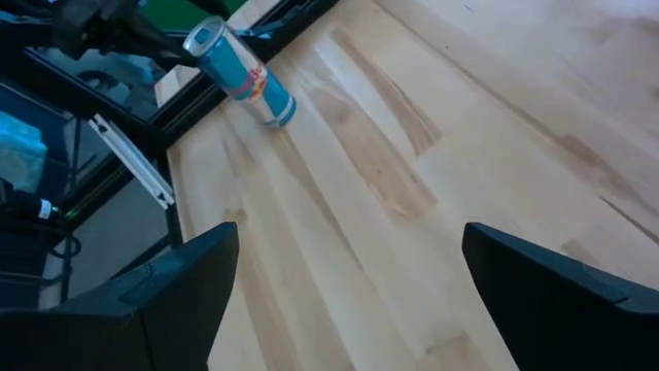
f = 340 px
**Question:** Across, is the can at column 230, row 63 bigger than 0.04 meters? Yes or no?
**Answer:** Yes.

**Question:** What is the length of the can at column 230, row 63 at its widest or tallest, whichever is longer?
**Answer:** 0.138 meters.

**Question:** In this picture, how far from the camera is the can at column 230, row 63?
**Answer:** 0.330 meters.

